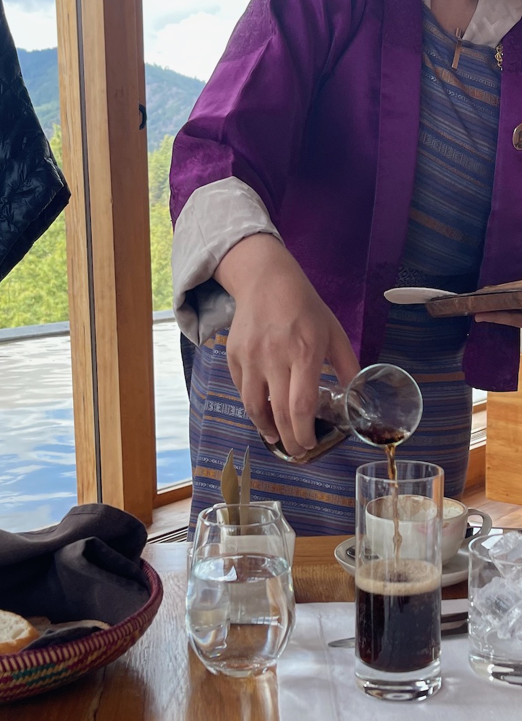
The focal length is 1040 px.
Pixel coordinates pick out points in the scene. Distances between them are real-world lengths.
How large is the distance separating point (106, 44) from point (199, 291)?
166cm

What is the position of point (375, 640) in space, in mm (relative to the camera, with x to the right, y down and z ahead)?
(91, 220, 844)

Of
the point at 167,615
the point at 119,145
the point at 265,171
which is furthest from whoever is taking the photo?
the point at 119,145

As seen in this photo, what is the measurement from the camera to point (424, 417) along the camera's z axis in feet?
4.87

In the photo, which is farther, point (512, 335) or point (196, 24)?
point (196, 24)

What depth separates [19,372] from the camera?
269 centimetres

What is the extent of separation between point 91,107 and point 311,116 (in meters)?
1.39

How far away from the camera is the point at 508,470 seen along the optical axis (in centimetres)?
336

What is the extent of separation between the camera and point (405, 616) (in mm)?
829

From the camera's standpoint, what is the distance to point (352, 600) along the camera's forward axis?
1043 mm

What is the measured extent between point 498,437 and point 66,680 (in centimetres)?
269

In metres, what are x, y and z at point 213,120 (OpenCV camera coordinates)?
(-0.05, -0.27, 1.16)

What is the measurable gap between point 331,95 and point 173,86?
1595 millimetres

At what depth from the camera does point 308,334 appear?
86cm

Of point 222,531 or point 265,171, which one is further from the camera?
point 265,171

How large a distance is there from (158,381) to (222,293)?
1889mm

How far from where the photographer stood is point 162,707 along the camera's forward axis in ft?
2.72

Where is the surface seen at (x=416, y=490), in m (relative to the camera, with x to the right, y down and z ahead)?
(0.13, 0.10, 0.85)

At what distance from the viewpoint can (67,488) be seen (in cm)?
279

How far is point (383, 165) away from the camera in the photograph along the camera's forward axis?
1321 millimetres

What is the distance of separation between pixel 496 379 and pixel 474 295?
49 cm

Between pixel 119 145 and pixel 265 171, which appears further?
pixel 119 145

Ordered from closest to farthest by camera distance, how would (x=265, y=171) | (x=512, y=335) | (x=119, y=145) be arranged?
(x=265, y=171)
(x=512, y=335)
(x=119, y=145)
